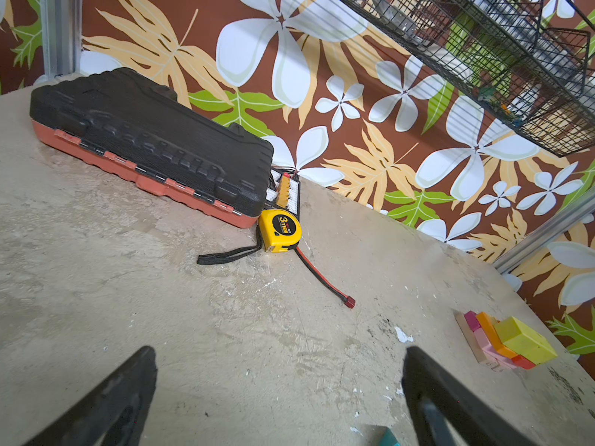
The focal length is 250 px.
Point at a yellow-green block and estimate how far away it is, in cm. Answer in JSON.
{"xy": [517, 335], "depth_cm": 34.2}
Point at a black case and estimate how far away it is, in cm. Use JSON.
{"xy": [126, 116], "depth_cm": 29.3}
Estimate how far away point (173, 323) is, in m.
0.214
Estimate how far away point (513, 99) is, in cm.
50.5
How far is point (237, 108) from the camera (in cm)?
51.8
